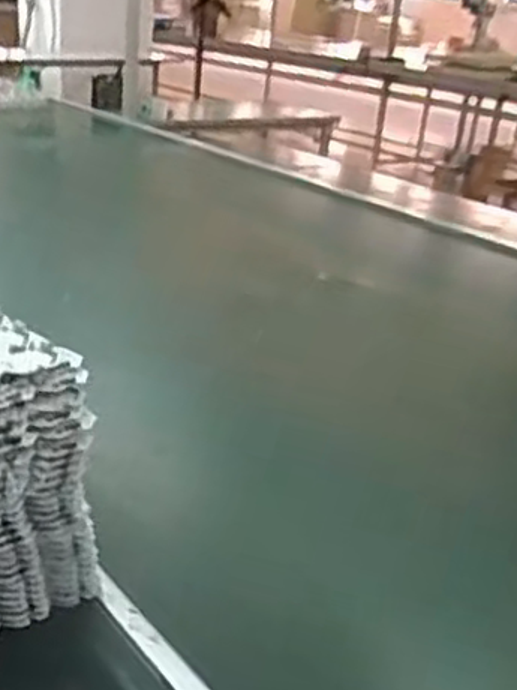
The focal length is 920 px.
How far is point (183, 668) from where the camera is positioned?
69.0cm

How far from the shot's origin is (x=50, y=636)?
2.335ft

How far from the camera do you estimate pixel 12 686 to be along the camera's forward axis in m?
0.646

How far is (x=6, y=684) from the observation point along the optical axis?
0.647m

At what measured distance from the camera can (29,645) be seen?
2.286 feet

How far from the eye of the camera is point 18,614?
0.716 m

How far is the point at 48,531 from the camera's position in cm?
70.2
